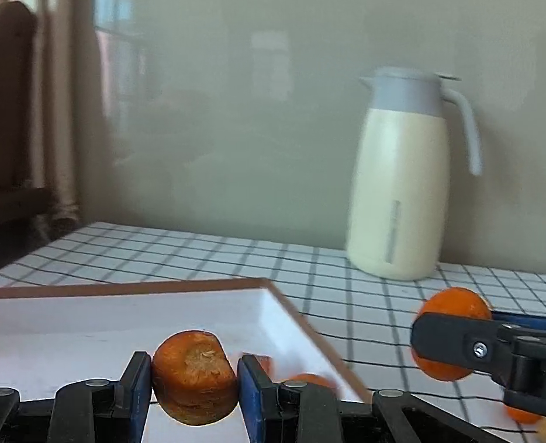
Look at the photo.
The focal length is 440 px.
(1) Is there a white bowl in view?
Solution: no
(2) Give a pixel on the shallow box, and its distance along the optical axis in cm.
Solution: x=78, y=323, 34.5 cm
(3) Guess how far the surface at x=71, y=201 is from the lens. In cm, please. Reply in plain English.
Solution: It's 72.8 cm away.
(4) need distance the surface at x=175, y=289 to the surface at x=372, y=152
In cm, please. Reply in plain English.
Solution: Roughly 31.4 cm in a straight line.
